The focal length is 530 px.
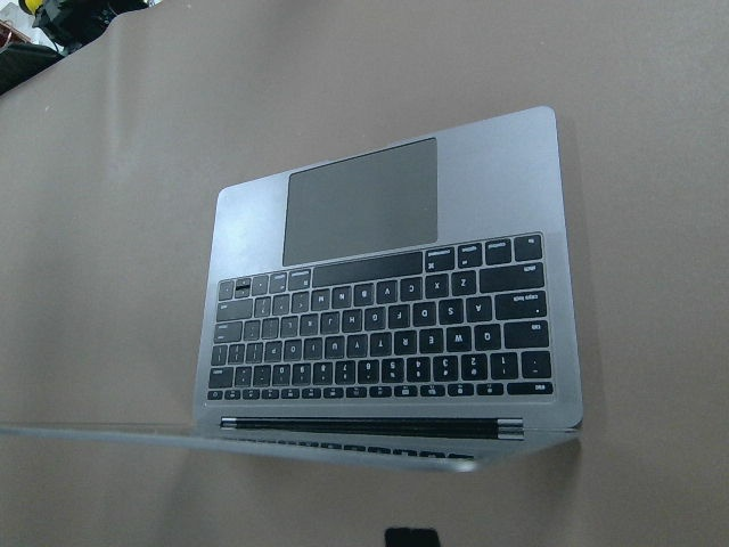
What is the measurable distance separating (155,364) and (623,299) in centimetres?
39.3

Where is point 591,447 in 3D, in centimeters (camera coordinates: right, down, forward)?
(12.7, 9.9, 29.7)

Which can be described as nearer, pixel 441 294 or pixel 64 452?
pixel 441 294

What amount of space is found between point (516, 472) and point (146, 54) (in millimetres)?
617

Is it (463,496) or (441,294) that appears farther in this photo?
(441,294)

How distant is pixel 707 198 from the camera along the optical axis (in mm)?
303

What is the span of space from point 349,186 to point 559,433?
0.24 meters

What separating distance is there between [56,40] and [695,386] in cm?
93.8

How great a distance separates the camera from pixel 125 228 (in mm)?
564

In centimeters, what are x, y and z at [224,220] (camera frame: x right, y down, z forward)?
(-12.9, -4.7, 48.2)

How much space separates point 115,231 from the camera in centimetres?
57.1

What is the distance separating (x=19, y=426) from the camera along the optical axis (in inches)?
21.79

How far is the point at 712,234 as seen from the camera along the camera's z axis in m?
0.30

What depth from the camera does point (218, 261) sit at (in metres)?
0.47

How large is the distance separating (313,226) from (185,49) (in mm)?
324

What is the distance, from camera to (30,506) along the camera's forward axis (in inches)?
20.36

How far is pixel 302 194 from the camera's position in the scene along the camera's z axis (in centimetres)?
44.4

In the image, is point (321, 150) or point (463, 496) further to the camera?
point (321, 150)

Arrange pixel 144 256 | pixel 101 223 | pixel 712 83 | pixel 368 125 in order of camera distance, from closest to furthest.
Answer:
pixel 712 83 < pixel 368 125 < pixel 144 256 < pixel 101 223

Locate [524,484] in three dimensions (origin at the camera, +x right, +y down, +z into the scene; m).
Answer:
(0.093, 0.125, 0.309)

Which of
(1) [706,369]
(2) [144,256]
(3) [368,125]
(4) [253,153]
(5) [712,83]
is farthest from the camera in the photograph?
(2) [144,256]

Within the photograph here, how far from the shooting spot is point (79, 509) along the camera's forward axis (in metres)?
0.48

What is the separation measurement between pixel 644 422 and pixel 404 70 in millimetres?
315
